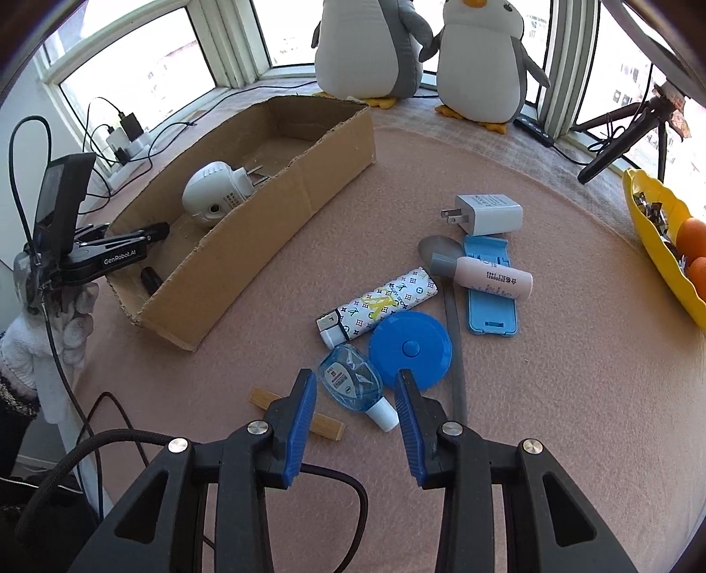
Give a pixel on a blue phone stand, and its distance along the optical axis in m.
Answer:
(492,309), 0.167 m

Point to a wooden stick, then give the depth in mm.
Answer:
(327, 426), 145 mm

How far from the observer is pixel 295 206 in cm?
19.4

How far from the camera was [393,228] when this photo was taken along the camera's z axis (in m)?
0.210

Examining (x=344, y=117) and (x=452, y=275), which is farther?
(x=344, y=117)

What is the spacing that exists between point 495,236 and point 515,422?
144 mm

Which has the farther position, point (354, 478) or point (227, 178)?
point (227, 178)

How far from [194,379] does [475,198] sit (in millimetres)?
257

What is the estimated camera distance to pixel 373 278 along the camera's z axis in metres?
0.193

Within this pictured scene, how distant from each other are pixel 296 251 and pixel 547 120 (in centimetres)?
40.3

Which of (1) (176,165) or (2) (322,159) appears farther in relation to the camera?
(1) (176,165)

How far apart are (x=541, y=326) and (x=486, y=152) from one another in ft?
0.707

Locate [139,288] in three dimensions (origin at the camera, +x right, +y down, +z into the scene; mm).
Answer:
(-201, -18, 196)

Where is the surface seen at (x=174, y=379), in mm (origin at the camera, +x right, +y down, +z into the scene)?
(-142, 57, 176)

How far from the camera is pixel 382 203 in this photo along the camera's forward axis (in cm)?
22.5

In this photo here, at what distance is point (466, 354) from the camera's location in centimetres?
16.2

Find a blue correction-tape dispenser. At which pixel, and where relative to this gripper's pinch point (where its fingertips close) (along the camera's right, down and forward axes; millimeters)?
[351,379], offset (-3, 2, 11)

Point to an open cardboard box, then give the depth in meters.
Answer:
(265, 212), 0.171 meters

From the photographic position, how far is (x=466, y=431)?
0.237ft

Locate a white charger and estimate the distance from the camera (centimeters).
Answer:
(490, 215), 17.4 centimeters

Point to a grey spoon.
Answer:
(457, 366)

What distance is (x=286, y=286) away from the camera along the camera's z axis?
19.9 centimetres

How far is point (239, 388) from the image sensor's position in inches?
6.65
